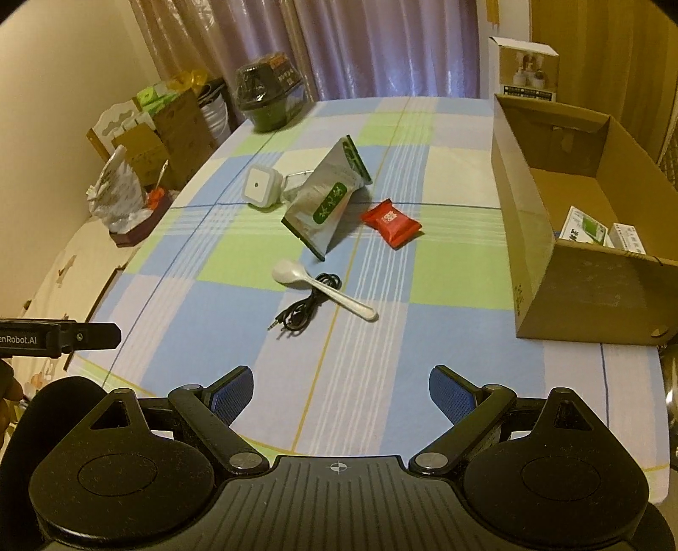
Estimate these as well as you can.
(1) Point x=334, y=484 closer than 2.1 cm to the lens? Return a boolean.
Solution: false
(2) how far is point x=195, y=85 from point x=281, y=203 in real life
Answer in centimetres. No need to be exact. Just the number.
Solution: 139
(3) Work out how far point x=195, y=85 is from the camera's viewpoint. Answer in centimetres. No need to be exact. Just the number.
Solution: 128
